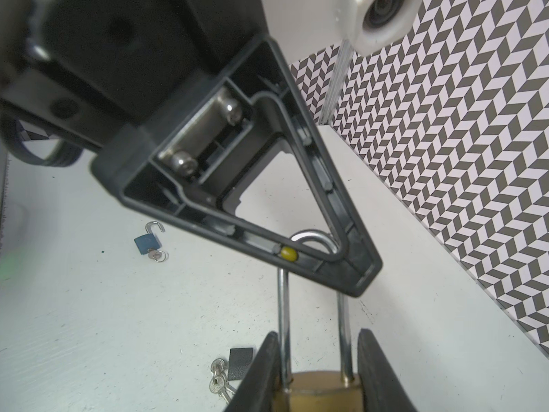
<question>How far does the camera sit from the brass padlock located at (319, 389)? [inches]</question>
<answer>2.5</answer>
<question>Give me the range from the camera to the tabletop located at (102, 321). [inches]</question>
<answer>11.8</answer>
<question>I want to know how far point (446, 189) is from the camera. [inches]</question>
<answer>18.6</answer>
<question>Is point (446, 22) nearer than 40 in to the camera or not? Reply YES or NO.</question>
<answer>YES.</answer>
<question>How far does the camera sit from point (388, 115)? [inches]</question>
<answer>22.6</answer>
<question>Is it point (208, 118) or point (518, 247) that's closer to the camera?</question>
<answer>point (208, 118)</answer>
